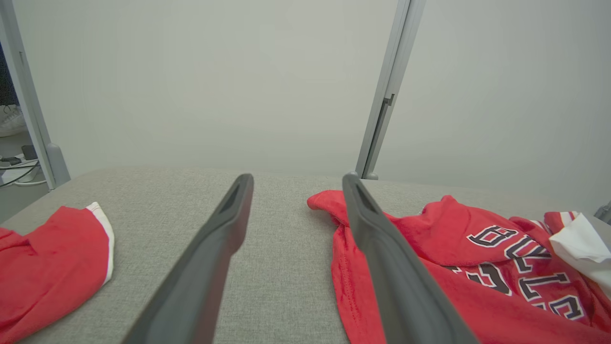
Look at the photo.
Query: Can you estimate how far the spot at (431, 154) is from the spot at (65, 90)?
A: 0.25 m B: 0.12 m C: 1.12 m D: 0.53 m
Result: C
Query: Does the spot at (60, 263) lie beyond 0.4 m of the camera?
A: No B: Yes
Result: A
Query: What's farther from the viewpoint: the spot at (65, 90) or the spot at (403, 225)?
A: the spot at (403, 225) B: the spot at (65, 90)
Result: B
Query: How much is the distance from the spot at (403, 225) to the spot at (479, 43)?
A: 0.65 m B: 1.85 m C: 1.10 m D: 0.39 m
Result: A
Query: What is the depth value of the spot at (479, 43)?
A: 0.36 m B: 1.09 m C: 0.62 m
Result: C
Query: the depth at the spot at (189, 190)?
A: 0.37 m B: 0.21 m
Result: A
